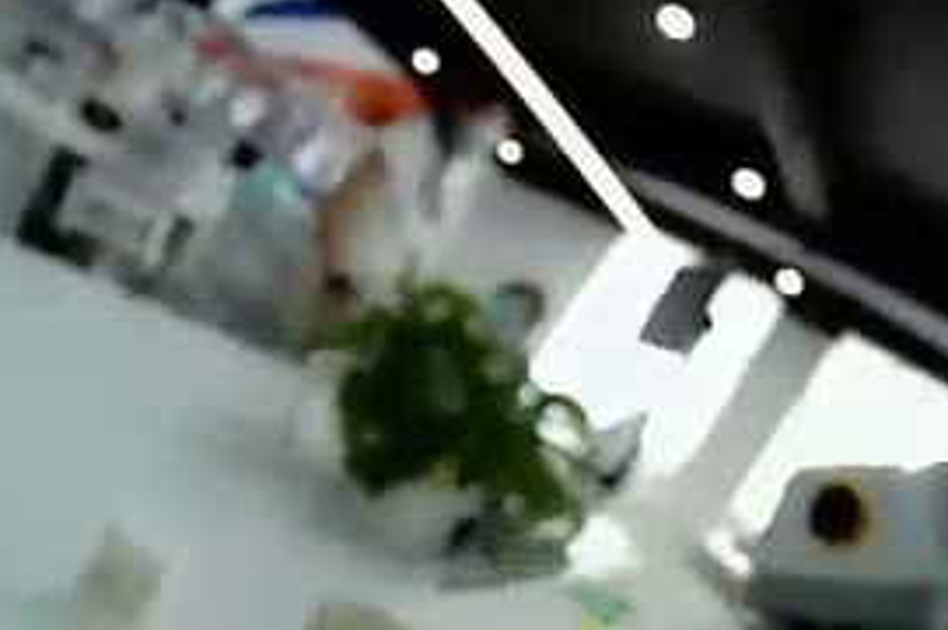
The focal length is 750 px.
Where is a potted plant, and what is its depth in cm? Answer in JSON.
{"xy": [449, 435], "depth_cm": 82.1}
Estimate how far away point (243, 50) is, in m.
4.534
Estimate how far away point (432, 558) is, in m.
0.913
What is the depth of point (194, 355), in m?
1.064
